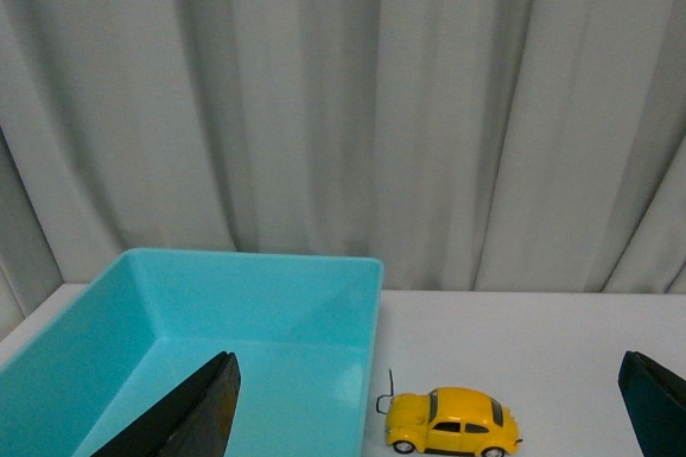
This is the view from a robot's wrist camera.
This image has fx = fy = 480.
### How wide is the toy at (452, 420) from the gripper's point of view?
0.052 m.

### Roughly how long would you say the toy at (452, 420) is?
0.104 m.

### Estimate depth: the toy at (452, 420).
0.355 m.

